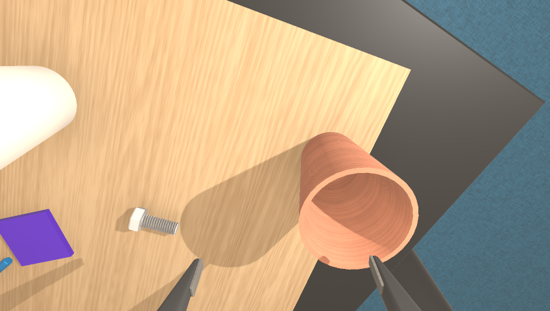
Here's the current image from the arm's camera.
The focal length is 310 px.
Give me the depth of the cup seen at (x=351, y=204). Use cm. About 23.2 centimeters from the camera.
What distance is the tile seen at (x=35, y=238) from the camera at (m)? Around 0.278 meters.
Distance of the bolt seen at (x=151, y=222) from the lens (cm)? The bolt seen at (x=151, y=222) sits about 26.4 centimeters away.
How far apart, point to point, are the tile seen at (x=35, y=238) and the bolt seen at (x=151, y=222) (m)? ~0.111 meters
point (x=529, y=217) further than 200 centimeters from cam no
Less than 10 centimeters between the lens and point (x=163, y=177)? no
